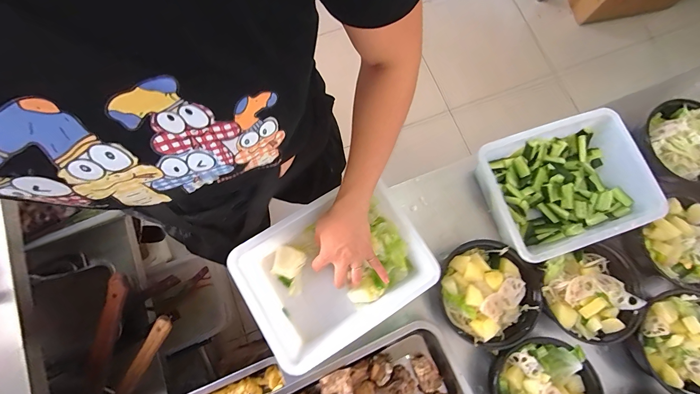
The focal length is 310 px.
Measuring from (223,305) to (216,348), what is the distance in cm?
21.4

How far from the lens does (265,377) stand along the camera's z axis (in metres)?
0.591

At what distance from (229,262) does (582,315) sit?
0.574 meters

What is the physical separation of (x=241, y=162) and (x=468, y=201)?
460 mm

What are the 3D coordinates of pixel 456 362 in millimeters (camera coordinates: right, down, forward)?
(165, 255, 481)

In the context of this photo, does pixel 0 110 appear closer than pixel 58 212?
Yes

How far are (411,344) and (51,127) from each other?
53.9 centimetres

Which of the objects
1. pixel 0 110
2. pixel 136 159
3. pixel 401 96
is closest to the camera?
pixel 0 110

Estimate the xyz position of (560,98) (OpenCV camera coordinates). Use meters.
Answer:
(1.071, -0.500, 1.588)

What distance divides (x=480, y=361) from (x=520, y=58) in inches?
68.69

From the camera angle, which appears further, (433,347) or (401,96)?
(433,347)

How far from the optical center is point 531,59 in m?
1.713

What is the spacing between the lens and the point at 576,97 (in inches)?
64.25

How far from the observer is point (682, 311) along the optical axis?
1.695ft

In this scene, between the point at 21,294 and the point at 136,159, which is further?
the point at 21,294

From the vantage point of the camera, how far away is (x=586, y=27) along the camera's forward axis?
1733 millimetres

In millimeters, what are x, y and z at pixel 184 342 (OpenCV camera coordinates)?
(-554, 486, 1044)

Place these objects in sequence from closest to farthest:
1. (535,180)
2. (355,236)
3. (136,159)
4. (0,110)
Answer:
(0,110), (136,159), (355,236), (535,180)

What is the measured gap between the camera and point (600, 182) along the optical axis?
57.7cm

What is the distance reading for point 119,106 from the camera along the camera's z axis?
0.185 meters

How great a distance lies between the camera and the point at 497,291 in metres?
0.507

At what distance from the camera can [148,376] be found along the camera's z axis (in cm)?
82.0

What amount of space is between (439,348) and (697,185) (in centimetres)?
54.2
